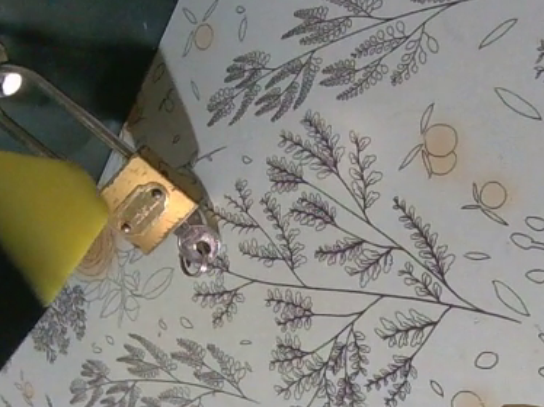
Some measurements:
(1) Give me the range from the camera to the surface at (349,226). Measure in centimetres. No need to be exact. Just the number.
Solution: 16
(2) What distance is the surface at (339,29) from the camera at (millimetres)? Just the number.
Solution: 167
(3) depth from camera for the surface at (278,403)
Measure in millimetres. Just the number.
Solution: 180
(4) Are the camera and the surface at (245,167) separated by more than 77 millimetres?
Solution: yep
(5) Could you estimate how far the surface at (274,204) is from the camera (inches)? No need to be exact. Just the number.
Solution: 7
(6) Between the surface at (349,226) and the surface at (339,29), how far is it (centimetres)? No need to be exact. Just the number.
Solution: 6
